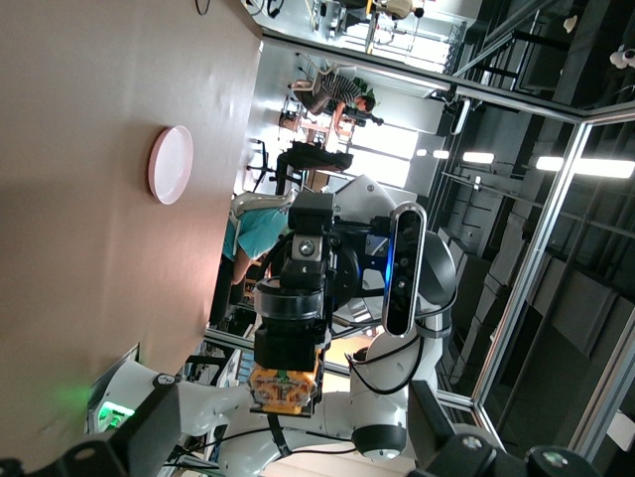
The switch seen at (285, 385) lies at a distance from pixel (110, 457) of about 25.5cm.
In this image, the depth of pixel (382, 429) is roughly 70.8cm.
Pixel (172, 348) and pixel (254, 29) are 104.1cm apart.
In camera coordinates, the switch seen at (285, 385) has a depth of 34.6cm.
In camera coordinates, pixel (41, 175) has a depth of 52.7cm.
